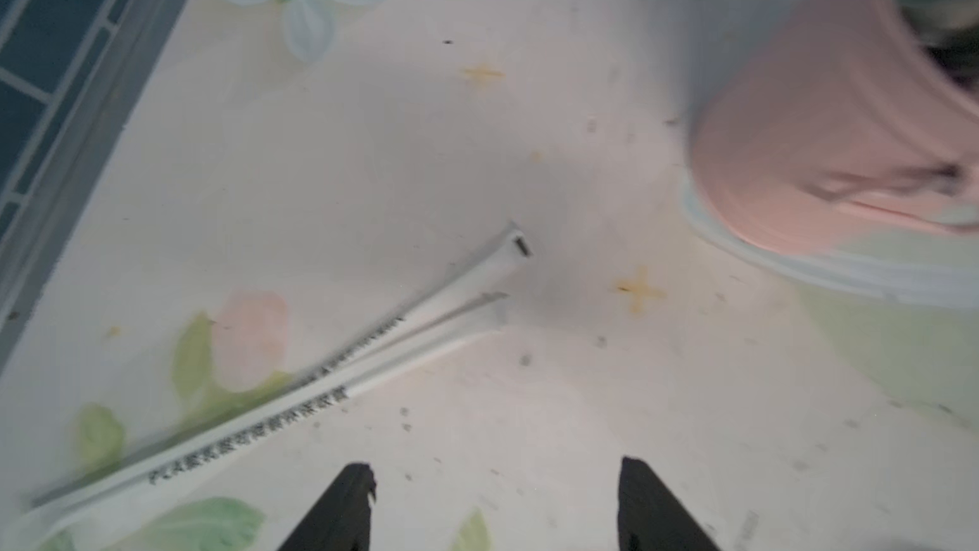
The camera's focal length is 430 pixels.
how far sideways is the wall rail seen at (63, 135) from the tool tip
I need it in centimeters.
left by 25 centimeters

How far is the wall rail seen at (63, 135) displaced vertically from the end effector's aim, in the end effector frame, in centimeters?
up by 2 centimeters

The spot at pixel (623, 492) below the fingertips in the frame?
yes

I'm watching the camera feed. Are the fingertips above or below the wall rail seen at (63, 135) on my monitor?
below

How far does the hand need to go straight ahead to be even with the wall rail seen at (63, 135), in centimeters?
approximately 18 centimeters

